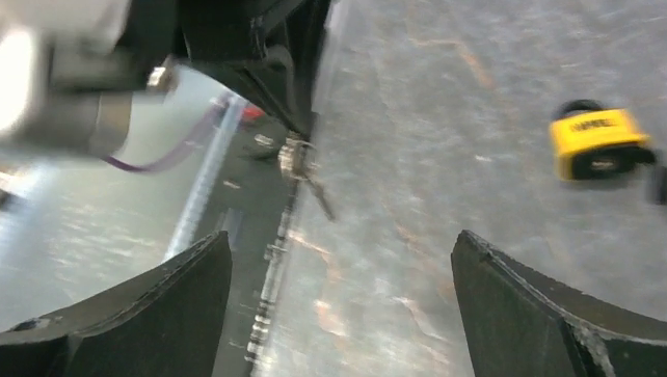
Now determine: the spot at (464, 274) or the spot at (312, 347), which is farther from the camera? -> the spot at (312, 347)
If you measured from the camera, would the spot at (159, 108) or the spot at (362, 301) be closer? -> the spot at (362, 301)
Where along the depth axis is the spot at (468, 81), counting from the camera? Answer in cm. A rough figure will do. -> roughly 39 cm
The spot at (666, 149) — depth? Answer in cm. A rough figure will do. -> roughly 28 cm
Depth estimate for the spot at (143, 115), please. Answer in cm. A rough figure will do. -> roughly 64 cm
